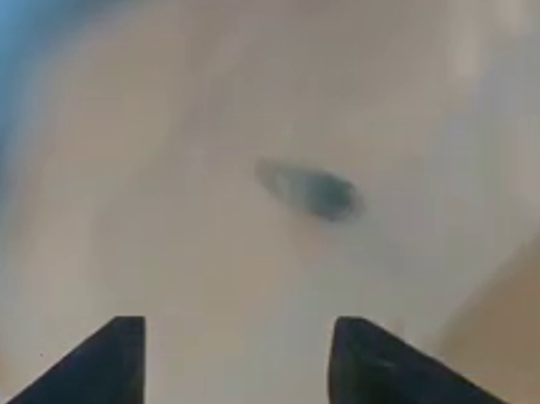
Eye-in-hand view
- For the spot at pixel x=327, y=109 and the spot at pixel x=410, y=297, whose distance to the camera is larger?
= spot at pixel x=327, y=109
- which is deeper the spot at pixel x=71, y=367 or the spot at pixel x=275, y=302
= spot at pixel x=275, y=302
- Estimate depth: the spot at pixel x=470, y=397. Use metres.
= 0.083
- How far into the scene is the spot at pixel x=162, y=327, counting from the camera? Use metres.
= 0.231
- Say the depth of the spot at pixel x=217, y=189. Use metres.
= 0.239
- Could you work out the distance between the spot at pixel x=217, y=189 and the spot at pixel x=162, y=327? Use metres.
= 0.043
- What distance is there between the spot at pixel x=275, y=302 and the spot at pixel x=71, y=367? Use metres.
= 0.128
